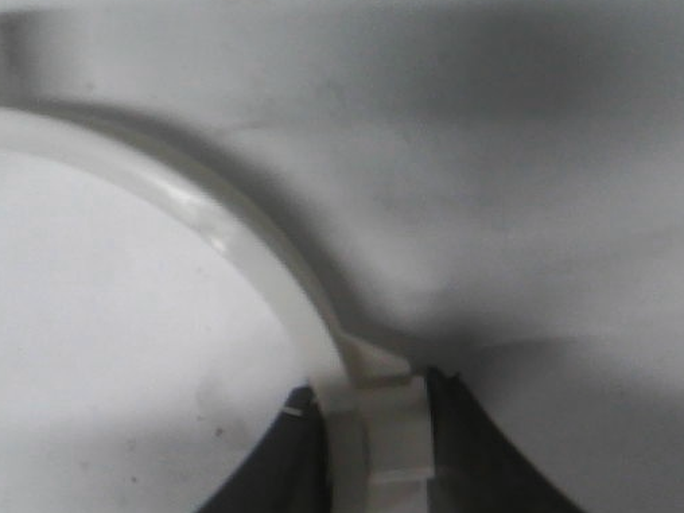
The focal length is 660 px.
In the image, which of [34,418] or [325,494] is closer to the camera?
[325,494]

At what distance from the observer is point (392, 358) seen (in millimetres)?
110

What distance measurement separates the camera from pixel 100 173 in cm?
10.1

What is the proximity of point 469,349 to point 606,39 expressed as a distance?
59 mm

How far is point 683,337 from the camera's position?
0.121 m

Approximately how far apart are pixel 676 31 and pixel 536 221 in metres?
0.039

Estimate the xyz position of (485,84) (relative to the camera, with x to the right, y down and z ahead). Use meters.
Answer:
(0.025, -0.030, 0.114)

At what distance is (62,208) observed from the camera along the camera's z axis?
12.2 cm

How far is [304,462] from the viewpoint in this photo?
0.089 meters

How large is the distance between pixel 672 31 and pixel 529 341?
0.193 feet

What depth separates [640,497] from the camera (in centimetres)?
12.7

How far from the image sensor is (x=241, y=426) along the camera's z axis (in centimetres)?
12.8

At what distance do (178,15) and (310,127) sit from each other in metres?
0.029

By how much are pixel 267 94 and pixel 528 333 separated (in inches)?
2.52

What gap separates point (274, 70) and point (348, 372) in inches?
2.09

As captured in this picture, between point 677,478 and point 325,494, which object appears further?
point 677,478

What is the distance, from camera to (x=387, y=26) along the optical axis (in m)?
0.113

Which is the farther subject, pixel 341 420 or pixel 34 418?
pixel 34 418

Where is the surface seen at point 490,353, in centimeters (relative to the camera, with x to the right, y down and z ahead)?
(2.8, 1.8, 12.3)

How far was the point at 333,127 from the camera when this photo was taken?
0.117m

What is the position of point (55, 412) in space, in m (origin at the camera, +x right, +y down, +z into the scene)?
(-0.054, 0.030, 0.130)
